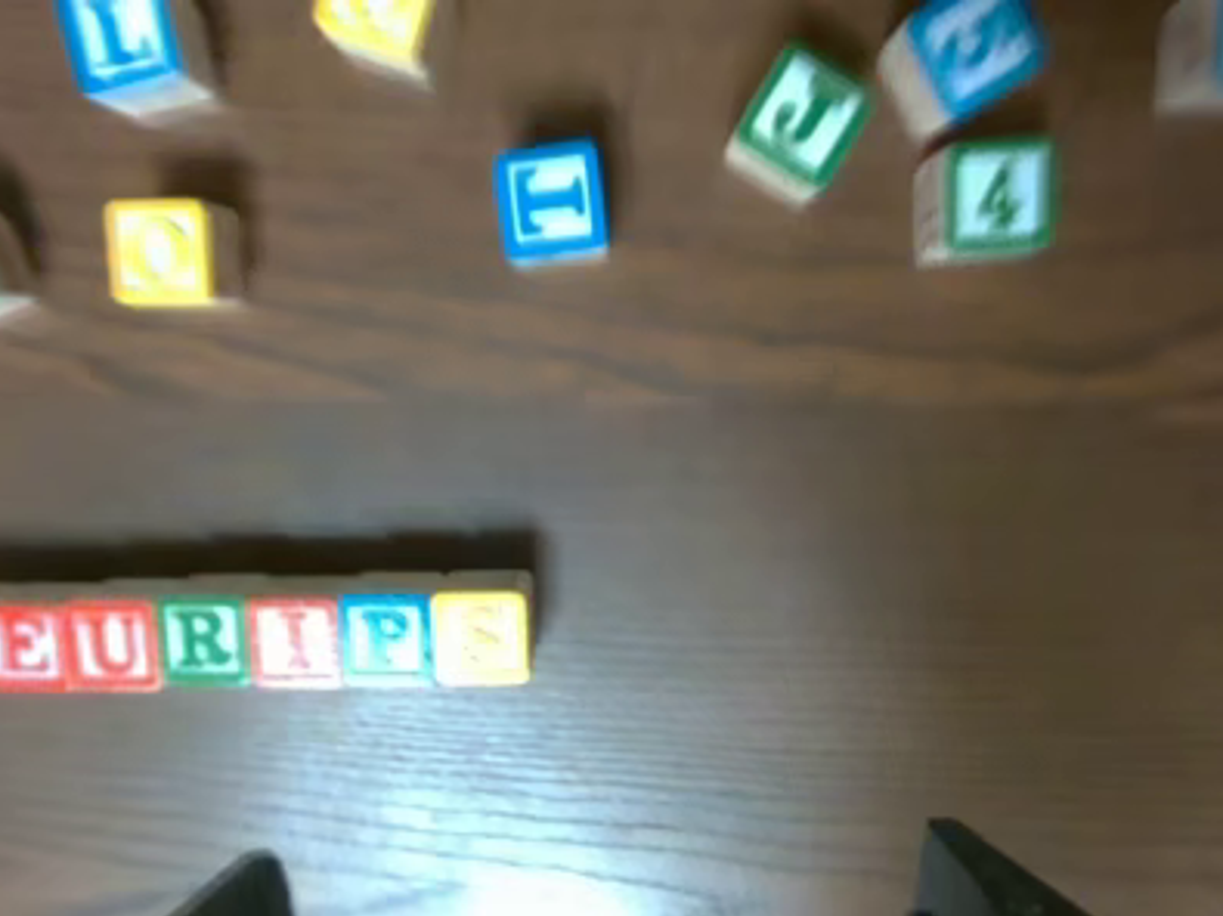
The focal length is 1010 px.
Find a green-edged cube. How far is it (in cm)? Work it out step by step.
Location: (989, 184)
Opposite edges: (917, 205), (1056, 196)
Apparent span = √((1056 − 917)² + (205 − 196)²) = 139 px
Real span ≈ 3.8 cm
Distance = focal length × real span ÷ apparent span = 1010 × 3.8 ÷ 139 = 27.6 cm
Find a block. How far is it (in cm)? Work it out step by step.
Location: (803, 125)
Opposite edges: (752, 99), (844, 156)
Apparent span = √((844 − 752)² + (156 − 99)²) = 108 px
Real span ≈ 3.1 cm
Distance = focal length × real span ÷ apparent span = 1010 × 3.1 ÷ 108 = 29.0 cm
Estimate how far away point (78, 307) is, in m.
0.334
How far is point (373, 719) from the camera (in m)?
0.361
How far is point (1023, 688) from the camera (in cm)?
34.7
